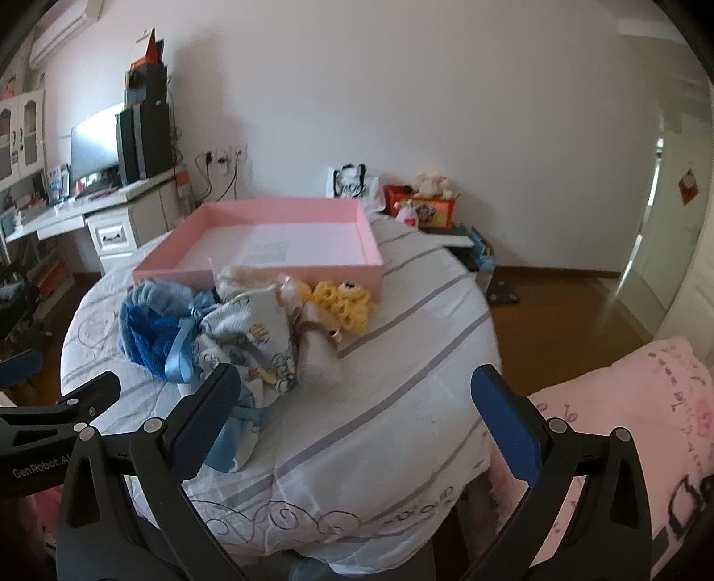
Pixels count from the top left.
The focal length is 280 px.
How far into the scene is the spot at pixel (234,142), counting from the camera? 116.0 cm
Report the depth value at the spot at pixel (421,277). 33.2 cm
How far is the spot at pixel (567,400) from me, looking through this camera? 35.6 cm
